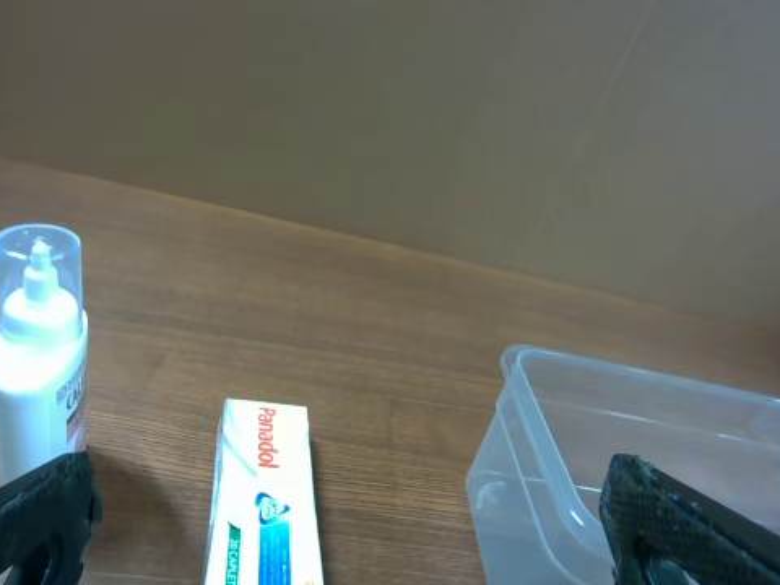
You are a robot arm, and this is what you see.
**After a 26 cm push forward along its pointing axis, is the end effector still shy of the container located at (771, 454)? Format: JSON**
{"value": false}

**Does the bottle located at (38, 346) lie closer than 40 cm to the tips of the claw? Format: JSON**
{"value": true}

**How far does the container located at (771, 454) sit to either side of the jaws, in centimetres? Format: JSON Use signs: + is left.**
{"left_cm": -26.8}

